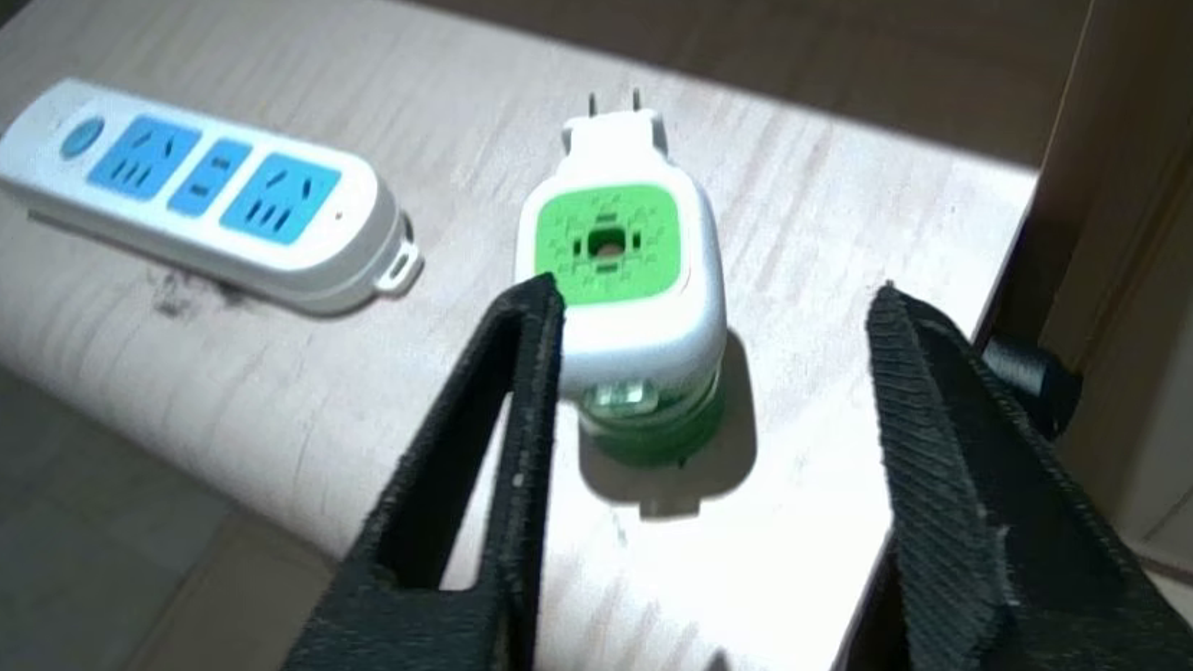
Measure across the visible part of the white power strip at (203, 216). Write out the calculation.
True size ~ 5.6 cm
Edges: (186, 267), (237, 124)
Size in pixels = sqrt((237 - 186)**2 + (267 - 124)**2) = 152 px
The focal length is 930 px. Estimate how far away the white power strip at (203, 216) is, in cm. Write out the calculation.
Depth = focal length * true size / size in pixels = 930 * 5.6 / 152 = 34.3 cm
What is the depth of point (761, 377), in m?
0.299
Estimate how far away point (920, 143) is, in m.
0.331
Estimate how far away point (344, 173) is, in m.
0.329
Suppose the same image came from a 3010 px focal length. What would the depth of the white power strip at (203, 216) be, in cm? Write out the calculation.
Depth = focal length * true size / size in pixels = 3010 * 5.6 / 152 = 110.9 cm
